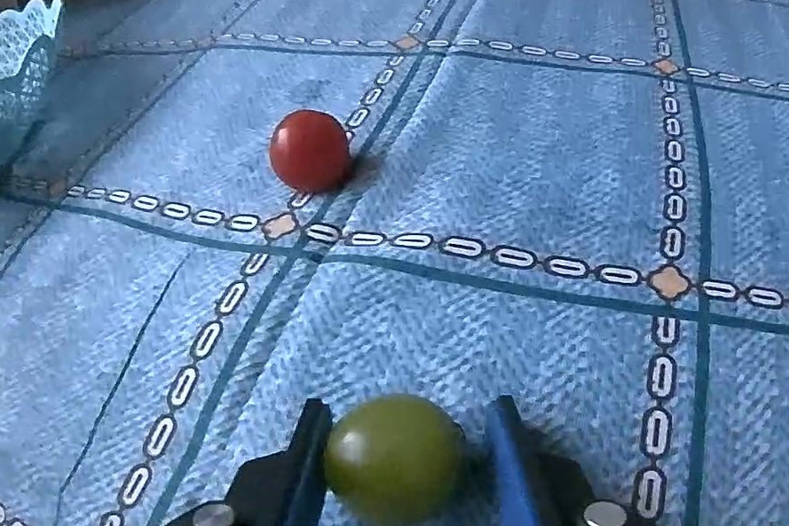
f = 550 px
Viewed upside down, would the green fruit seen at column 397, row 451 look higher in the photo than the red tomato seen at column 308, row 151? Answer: yes
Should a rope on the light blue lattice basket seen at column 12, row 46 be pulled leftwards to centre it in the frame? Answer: no
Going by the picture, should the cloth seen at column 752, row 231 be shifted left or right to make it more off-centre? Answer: right
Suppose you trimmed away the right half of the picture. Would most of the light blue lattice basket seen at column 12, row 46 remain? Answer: yes
